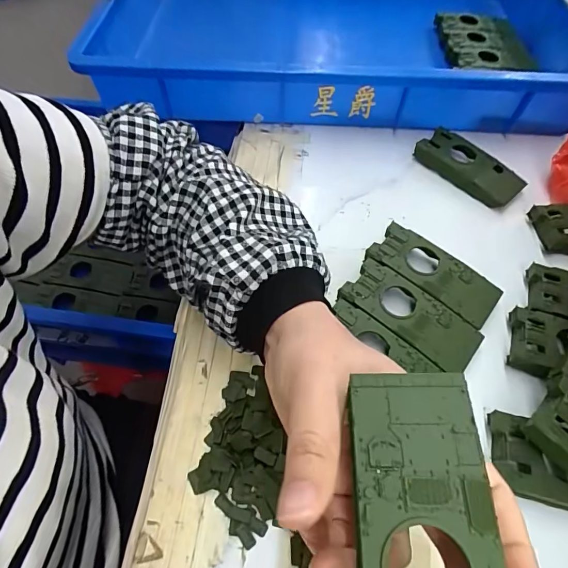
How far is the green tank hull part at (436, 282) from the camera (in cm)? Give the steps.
Opposite edges: (372, 244), (488, 318)
Physical span ≈ 11.2 cm
Span in pixels = √((488 - 372)² + (318 - 244)²) = 138 px
Focal length ≈ 400 px
Depth = focal length × physical span / span in pixels = 400 × 11.2 / 138 = 32.5 cm
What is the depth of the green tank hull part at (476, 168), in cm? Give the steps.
Opposite edges: (422, 138), (515, 197)
Physical span ≈ 11.0 cm
Span in pixels = √((515 - 422)² + (197 - 138)²) = 110 px
Depth = focal length × physical span / span in pixels = 400 × 11.0 / 110 = 40.0 cm
